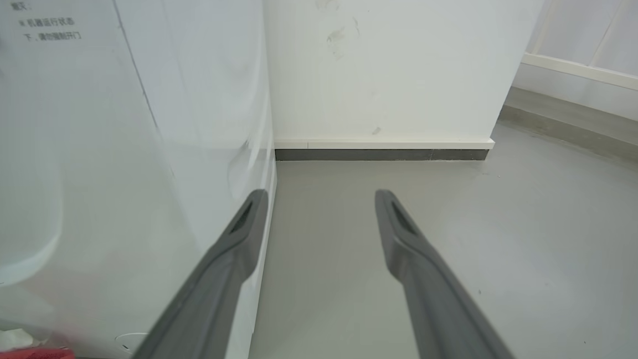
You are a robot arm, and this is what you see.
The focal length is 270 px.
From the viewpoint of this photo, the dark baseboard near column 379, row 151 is 87.0 cm away.
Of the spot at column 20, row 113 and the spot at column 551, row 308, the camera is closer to the spot at column 20, row 113.
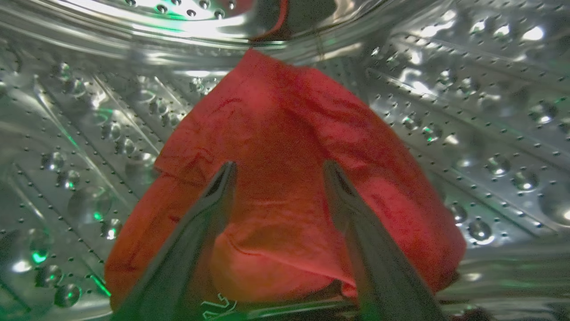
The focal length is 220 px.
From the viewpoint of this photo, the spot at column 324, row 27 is 23.5 cm away.
